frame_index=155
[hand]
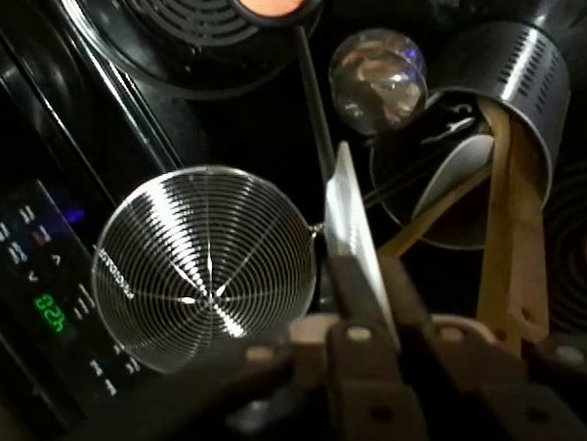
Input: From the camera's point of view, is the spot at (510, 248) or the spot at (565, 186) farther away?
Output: That would be the spot at (565, 186).
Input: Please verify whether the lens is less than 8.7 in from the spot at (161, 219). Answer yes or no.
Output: no
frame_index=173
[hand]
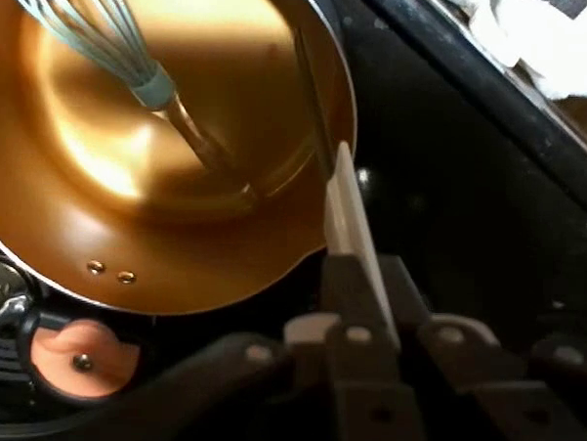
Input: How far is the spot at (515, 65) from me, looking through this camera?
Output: Approximately 21.7 in.
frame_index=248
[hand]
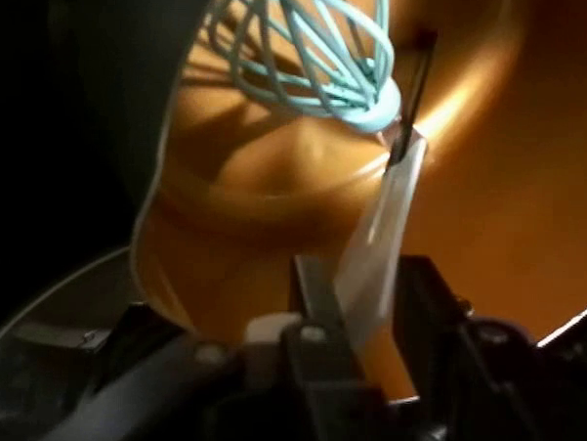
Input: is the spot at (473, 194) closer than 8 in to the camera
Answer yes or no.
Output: no
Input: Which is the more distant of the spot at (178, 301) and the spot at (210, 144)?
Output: The spot at (210, 144) is the farther one.
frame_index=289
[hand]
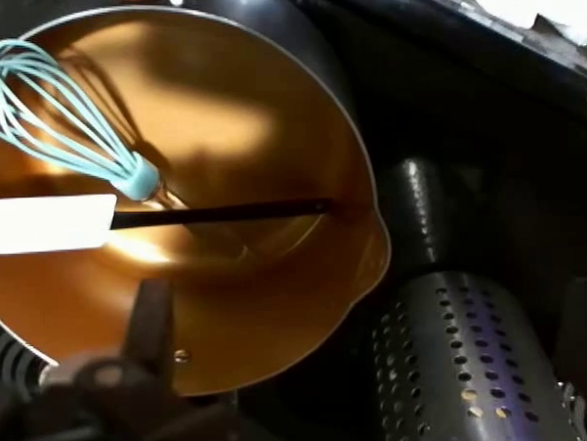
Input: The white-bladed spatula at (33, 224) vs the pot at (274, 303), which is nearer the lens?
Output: the white-bladed spatula
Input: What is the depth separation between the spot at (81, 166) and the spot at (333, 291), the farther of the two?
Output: Around 2.3 in, I think.
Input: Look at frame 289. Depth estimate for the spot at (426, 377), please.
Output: The depth is 17.4 in.
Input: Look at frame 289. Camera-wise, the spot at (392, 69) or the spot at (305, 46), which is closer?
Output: The spot at (305, 46) is nearer.
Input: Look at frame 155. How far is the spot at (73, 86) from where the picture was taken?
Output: Roughly 29.1 in from the viewpoint.
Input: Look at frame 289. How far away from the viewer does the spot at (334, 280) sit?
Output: I'd say 16.7 in.
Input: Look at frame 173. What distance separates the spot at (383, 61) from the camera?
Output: That's 19.2 in.
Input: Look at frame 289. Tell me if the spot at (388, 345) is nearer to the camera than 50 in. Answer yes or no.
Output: yes
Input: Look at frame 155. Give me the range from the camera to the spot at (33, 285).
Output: Somewhere near 24.3 in.
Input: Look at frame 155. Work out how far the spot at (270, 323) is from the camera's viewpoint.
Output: 18.7 in or so.
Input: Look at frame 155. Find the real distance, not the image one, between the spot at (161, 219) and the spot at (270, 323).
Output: About 3.9 in apart.
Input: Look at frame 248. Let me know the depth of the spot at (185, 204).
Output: Roughly 13.7 in from the viewpoint.
